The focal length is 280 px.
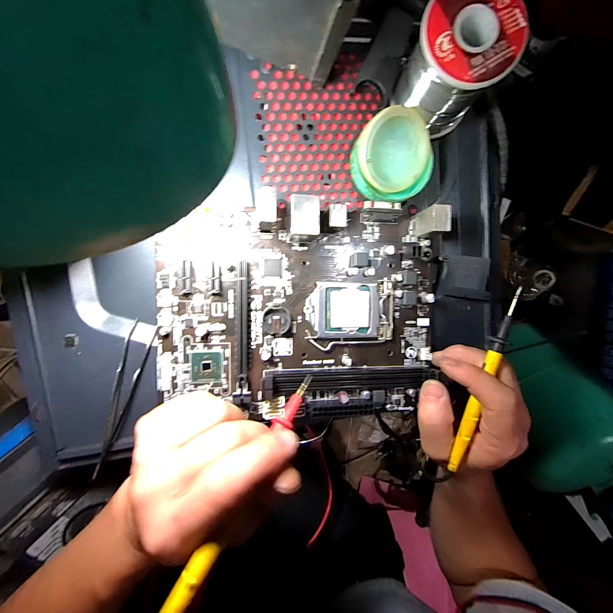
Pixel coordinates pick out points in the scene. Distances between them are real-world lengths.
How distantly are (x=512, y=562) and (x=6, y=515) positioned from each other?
1.488 ft

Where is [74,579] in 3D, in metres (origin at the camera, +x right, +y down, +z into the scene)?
(-0.144, 0.170, 0.175)

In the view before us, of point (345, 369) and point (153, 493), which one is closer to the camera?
point (153, 493)

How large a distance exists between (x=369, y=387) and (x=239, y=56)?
0.275 metres

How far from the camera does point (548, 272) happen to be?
1.935 feet

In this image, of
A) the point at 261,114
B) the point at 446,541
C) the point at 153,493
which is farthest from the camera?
the point at 446,541

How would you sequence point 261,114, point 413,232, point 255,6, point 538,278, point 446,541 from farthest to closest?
point 538,278 → point 446,541 → point 413,232 → point 261,114 → point 255,6

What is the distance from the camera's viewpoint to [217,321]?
21.8 cm

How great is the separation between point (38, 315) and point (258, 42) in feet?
0.793

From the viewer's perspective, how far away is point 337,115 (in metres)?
0.229

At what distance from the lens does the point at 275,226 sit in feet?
0.734

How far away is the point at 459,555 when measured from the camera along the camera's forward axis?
0.297 meters

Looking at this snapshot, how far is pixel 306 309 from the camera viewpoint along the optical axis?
0.226 m

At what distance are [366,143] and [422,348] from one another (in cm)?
17.2

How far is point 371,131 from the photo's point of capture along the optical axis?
0.205 metres

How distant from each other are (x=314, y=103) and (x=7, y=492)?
0.383 m

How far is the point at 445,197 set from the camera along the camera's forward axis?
24.6 centimetres

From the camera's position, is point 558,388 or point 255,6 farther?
point 558,388

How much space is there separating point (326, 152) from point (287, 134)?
34mm

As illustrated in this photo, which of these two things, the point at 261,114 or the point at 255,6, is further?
the point at 261,114

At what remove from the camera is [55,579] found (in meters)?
0.177

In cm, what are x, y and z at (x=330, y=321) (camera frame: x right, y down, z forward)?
(2.0, 1.2, 22.8)

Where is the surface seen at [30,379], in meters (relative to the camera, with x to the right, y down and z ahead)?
(-0.194, 0.051, 0.197)
